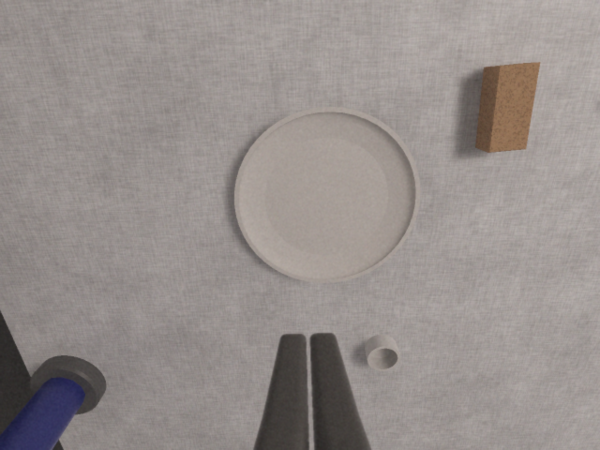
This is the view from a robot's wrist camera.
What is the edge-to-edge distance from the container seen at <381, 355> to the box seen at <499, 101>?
24.8 cm

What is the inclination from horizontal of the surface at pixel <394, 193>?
13 degrees

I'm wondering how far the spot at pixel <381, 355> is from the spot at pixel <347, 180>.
24.5 cm

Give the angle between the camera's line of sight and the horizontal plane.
67 degrees

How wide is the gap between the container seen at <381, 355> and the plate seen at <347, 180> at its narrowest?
10.0 cm

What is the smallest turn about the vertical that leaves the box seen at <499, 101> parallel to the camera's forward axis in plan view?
5 degrees

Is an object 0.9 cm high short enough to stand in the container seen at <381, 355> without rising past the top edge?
yes

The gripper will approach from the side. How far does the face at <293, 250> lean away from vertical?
80 degrees

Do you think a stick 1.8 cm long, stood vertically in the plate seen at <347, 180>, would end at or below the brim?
no

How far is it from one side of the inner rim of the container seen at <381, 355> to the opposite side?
3.4 cm

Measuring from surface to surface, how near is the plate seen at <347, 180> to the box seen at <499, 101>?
6.3 cm

